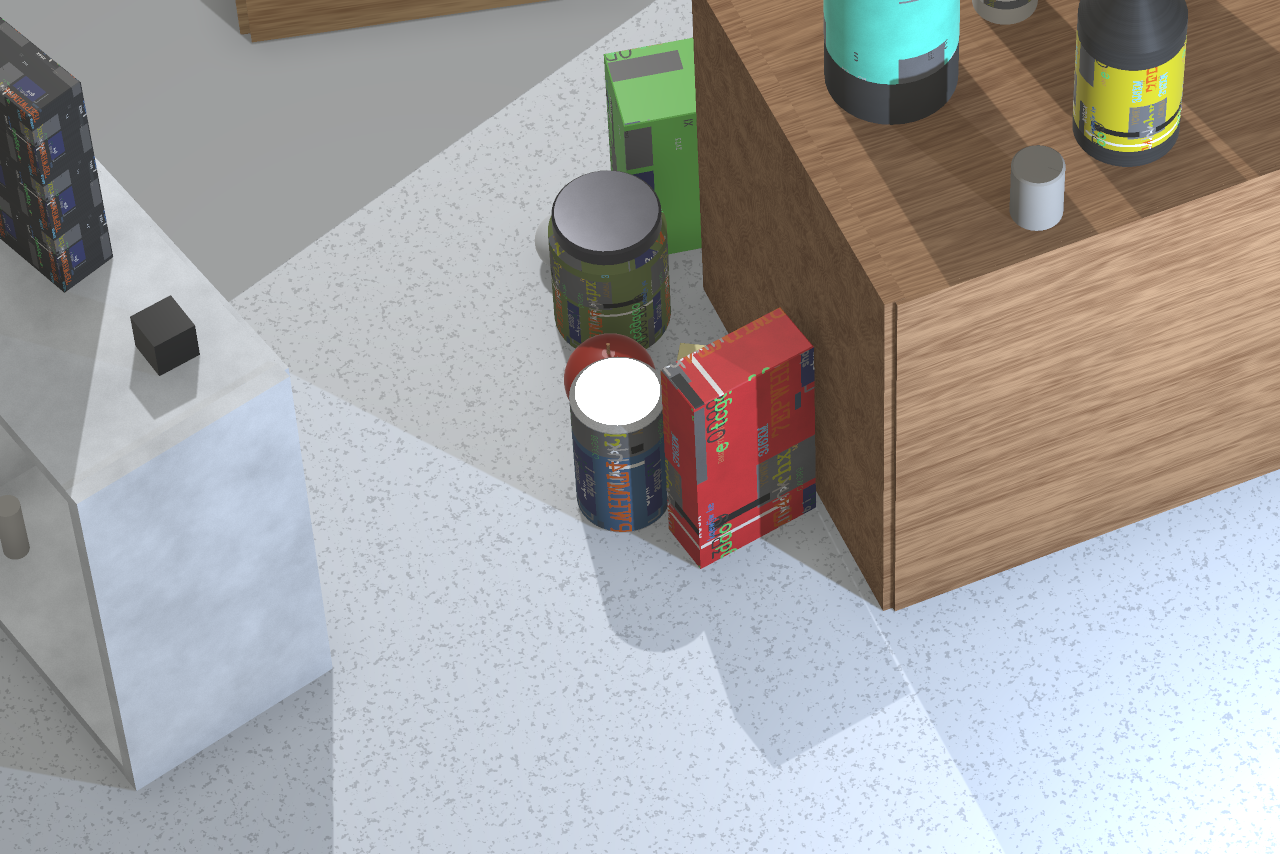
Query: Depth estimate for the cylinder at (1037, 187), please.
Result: Estimated at 3.22 metres.
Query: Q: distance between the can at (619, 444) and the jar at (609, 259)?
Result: Best guess: 0.16 metres.
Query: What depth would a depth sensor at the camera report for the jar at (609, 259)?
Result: I'd estimate 3.54 metres.
